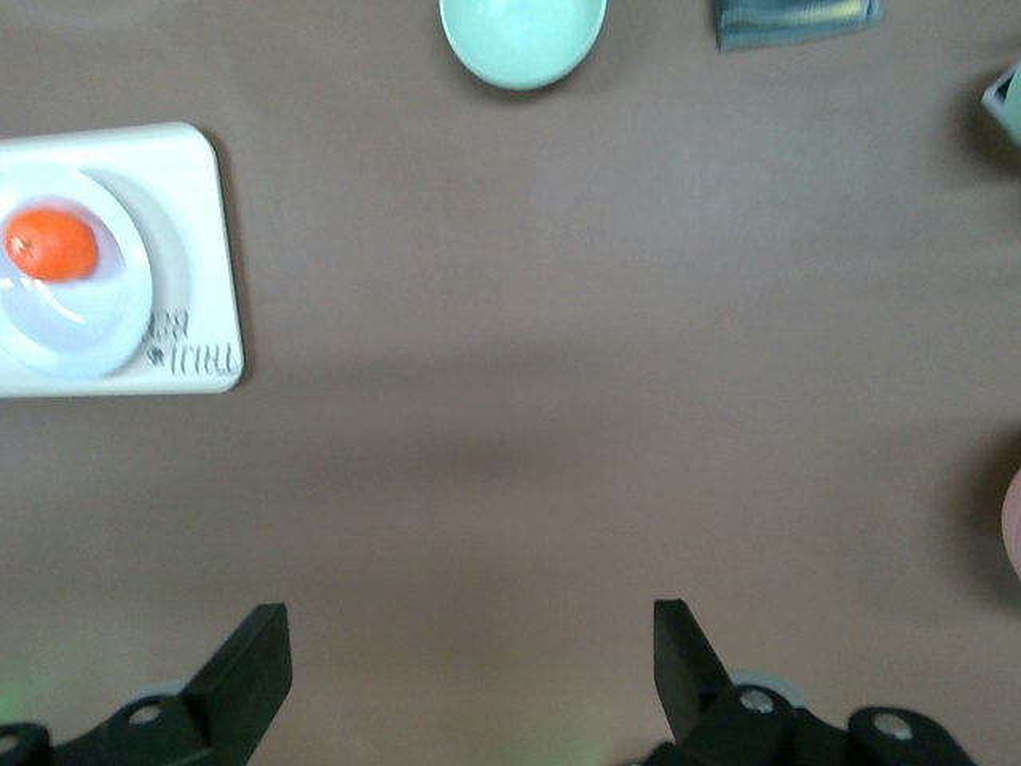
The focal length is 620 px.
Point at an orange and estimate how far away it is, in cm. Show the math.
Pixel: (48, 240)
Edges: (51, 208), (51, 280)
Size in the image = 280 - 208 = 72 px
Physical size ≈ 7.0 cm
Distance = focal length × physical size / size in the image = 620 × 7.0 / 72 = 60.3 cm
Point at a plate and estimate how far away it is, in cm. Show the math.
Pixel: (516, 43)
Edges: (452, 44), (592, 44)
Size in the image = 592 - 452 = 140 px
Physical size ≈ 11.8 cm
Distance = focal length × physical size / size in the image = 620 × 11.8 / 140 = 52.3 cm
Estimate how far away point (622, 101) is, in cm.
53.7
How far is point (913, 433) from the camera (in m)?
0.551
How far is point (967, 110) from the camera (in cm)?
49.4
